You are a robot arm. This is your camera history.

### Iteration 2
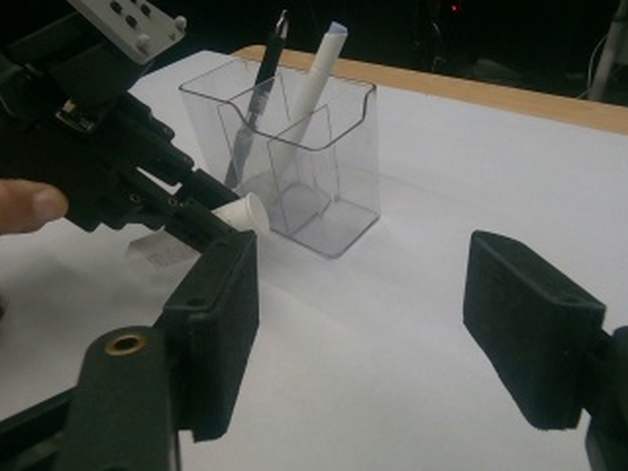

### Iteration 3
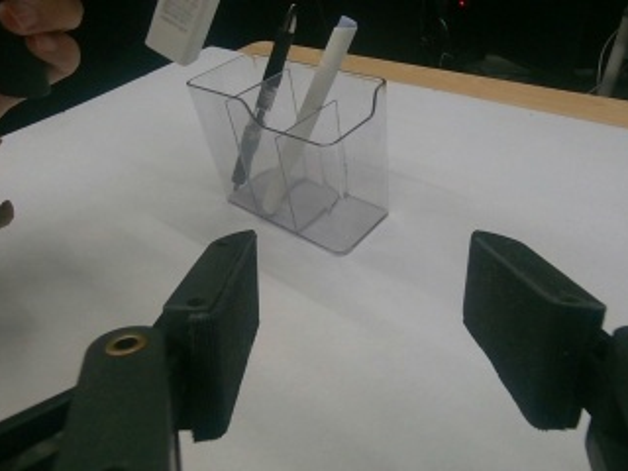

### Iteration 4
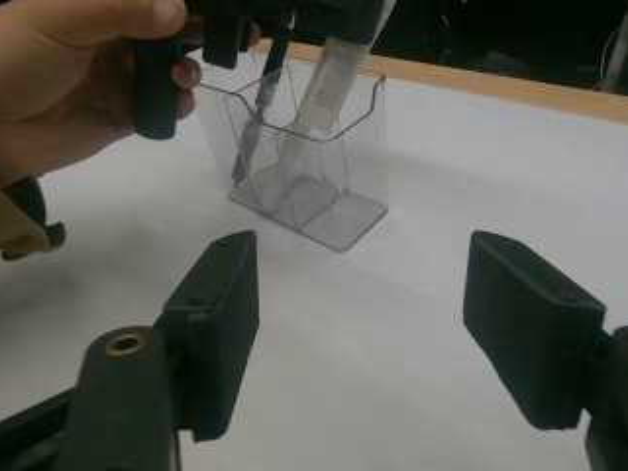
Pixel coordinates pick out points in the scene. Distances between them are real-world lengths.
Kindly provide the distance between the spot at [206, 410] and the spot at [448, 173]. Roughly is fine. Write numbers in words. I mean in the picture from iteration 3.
Thirty-two centimetres


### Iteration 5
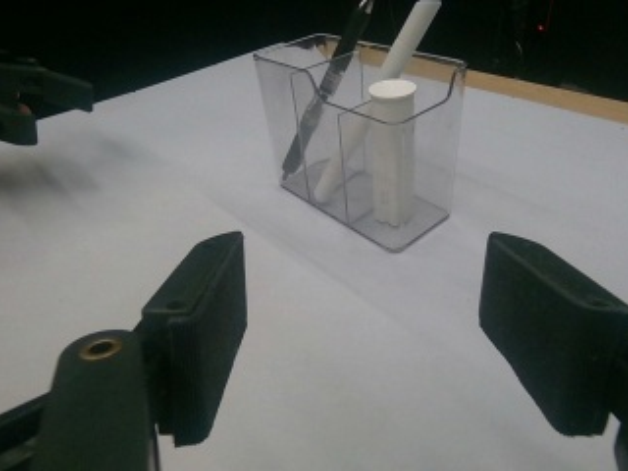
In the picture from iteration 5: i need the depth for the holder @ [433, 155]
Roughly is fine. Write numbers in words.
Twenty-four centimetres

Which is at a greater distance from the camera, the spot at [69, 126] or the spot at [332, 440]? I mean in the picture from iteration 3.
The spot at [69, 126]

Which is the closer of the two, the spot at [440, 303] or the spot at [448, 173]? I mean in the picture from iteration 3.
The spot at [440, 303]

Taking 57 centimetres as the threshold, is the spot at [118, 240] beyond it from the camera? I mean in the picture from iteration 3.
Nope

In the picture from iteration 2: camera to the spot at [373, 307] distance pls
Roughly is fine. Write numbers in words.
Twenty-six centimetres

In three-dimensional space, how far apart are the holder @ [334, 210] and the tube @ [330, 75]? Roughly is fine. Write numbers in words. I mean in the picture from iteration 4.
Eight centimetres

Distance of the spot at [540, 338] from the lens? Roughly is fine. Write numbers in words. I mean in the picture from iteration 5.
Eight centimetres

